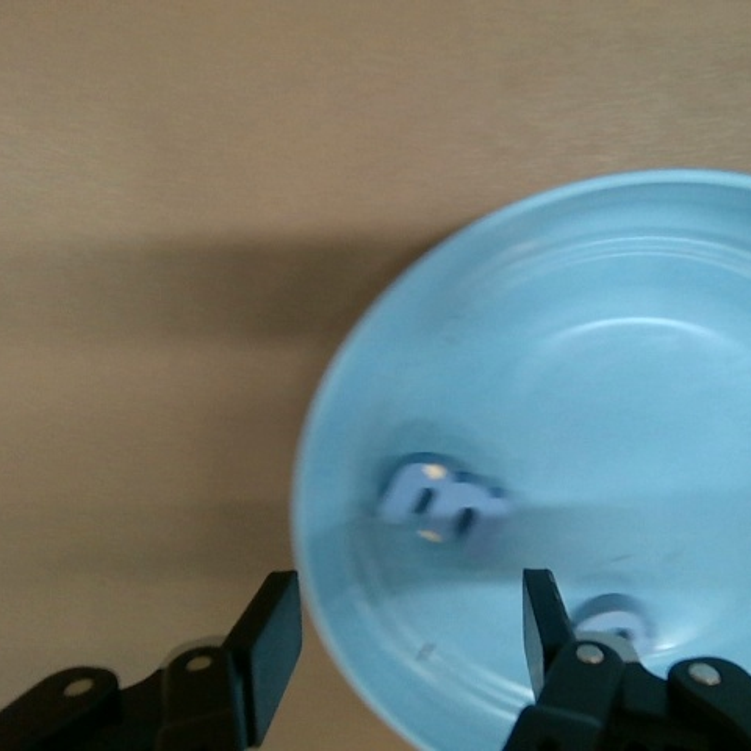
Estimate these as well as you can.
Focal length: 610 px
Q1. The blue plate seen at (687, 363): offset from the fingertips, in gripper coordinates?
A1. 8.1 centimeters right, then 6.2 centimeters up, then 2.0 centimeters forward

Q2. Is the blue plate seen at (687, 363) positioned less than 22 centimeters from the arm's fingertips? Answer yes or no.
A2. yes

